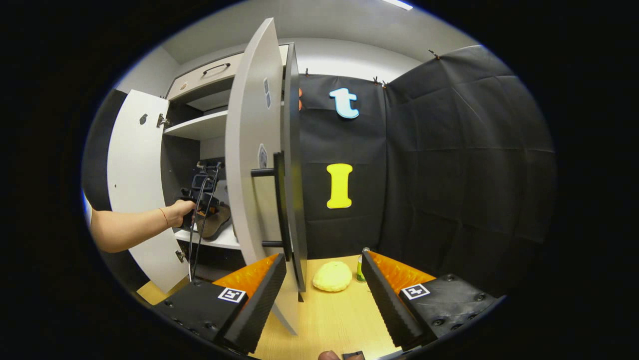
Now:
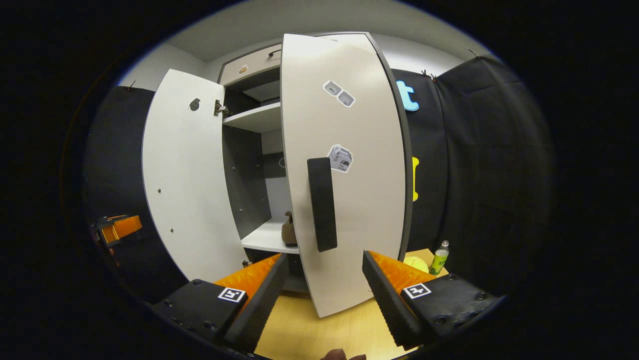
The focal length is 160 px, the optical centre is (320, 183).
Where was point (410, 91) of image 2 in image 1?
[353, 98]
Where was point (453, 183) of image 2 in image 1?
[391, 190]
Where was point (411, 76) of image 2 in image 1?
[359, 83]
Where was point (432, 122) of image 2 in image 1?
[372, 129]
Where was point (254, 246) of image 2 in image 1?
[183, 238]
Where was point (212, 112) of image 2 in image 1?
[156, 124]
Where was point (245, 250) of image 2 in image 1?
[178, 241]
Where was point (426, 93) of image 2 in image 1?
[371, 100]
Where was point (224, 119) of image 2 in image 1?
[165, 129]
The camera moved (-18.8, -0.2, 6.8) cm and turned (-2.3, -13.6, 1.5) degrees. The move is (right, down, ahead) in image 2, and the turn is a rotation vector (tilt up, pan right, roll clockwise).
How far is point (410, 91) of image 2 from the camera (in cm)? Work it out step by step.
Match in image 1: (353, 98)
Lens distortion: too large to triangulate
Depth by eye ≈ 82.6 cm
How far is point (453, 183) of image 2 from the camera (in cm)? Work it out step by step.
Match in image 1: (391, 190)
Lens distortion: too large to triangulate
Depth by eye ≈ 83.5 cm
